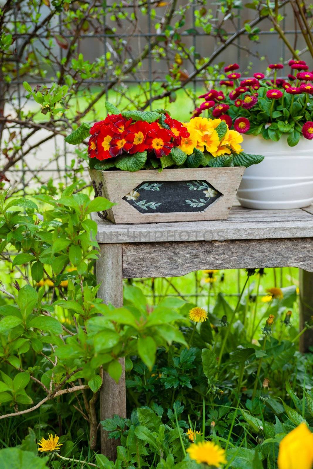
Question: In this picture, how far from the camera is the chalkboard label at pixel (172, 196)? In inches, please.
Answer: ~49.0 inches

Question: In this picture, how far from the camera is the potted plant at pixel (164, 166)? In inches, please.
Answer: ~47.9 inches

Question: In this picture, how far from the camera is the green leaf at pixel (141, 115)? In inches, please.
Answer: ~46.7 inches

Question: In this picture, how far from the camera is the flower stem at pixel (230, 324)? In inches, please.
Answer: ~58.6 inches

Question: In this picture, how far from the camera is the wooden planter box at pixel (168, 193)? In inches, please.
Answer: ~48.9 inches

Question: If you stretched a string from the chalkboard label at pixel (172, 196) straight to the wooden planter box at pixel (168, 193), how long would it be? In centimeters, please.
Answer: ~1.1 centimeters

